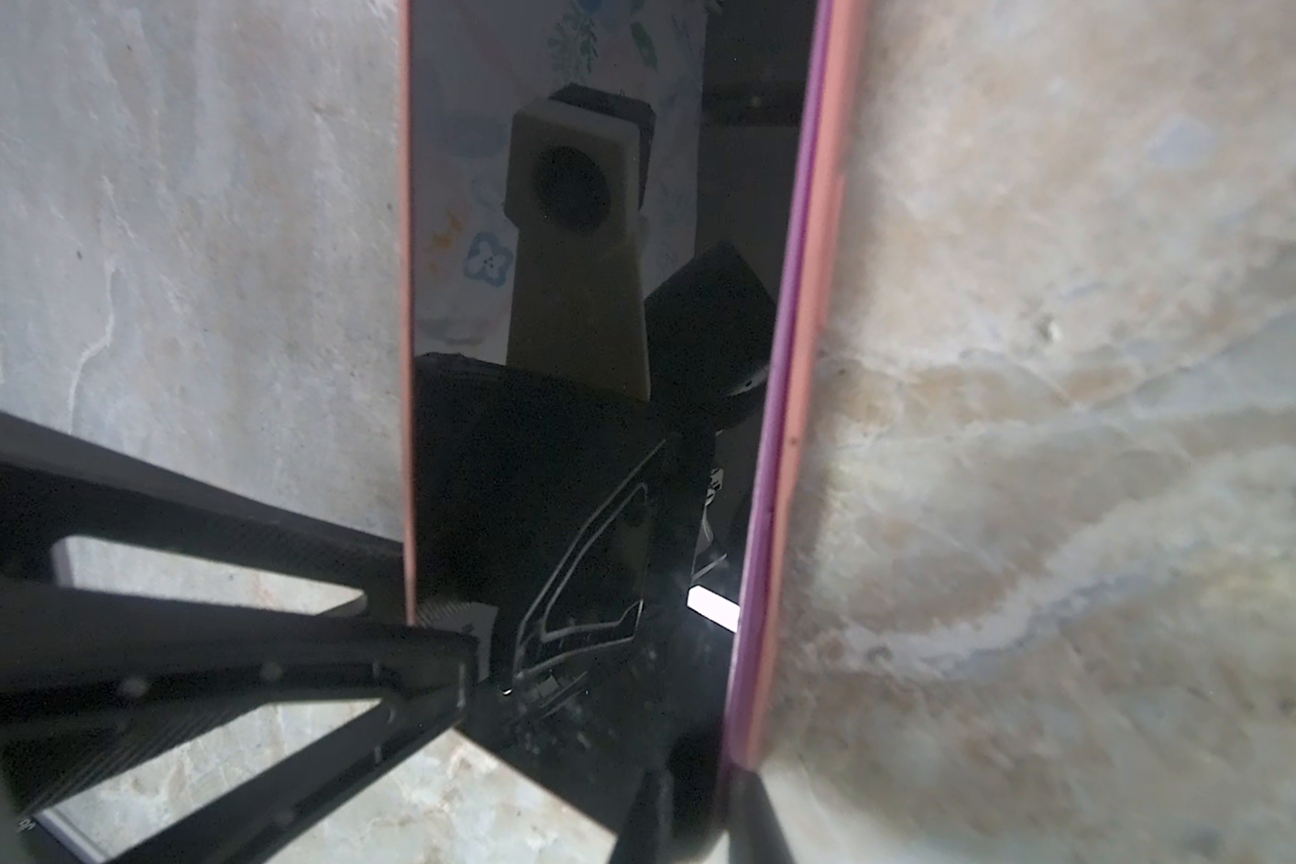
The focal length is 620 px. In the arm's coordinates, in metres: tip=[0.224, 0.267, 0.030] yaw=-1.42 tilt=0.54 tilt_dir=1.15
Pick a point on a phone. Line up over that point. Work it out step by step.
Phone: pixel (590, 451)
Where the gripper would land: (719, 767)
Gap right in the picture: about -0.022 m
Gap up in the picture: about 0.049 m
Picture right, in the arm's axes = (cos(yaw), sin(yaw)) = (cos(-1.42), sin(-1.42)) = (0.150, -0.989)
Picture up, in the arm's axes = (-sin(yaw), cos(yaw)) = (0.989, 0.150)
Move = gap right * picture right + gap up * picture up = -0.022 * (0.150, -0.989) + 0.049 * (0.989, 0.150) = (0.045, 0.029) m
New position = tip + move = (0.224, 0.267) + (0.045, 0.029) = (0.269, 0.296) m
Distance to move = sqrt(0.045^2 + 0.029^2) = 0.054 m
Lined up before the move (within 0.02 m)? 0.054 >= 0.02, so no
